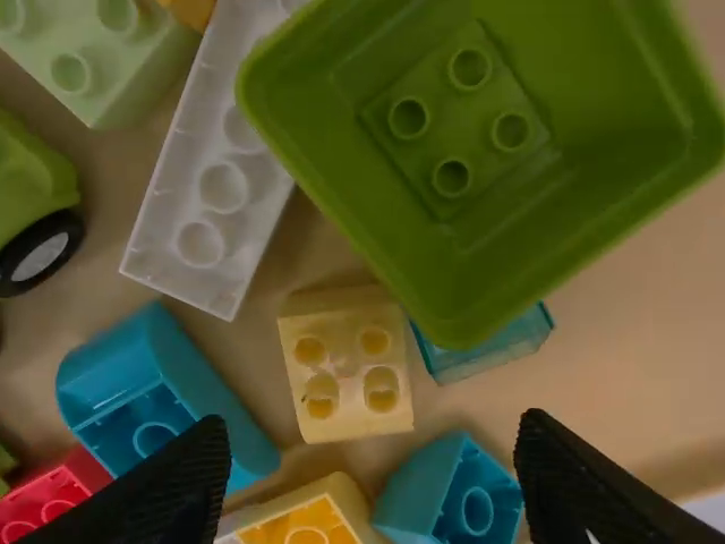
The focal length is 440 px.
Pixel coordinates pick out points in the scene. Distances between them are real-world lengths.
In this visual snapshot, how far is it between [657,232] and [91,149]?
163 mm

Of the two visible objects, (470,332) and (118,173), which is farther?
(118,173)

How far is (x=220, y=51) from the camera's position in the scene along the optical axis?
10.2 centimetres

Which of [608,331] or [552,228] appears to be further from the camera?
[608,331]

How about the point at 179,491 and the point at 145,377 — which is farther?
the point at 145,377

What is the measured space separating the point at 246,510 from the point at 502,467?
85mm

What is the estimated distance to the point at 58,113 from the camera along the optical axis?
11.8 centimetres

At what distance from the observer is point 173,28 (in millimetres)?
95

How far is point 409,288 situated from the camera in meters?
0.09

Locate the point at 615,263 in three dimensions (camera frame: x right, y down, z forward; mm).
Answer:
(72, -4, 131)

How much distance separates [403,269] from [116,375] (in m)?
0.09

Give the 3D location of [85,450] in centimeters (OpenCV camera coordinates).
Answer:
(-9.5, 5.7, 14.4)

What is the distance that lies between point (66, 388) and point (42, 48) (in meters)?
0.08

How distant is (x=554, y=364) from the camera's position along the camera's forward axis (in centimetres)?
14.1

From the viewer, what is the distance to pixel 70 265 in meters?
0.13

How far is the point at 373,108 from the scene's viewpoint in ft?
0.34

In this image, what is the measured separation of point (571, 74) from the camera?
9.2 cm
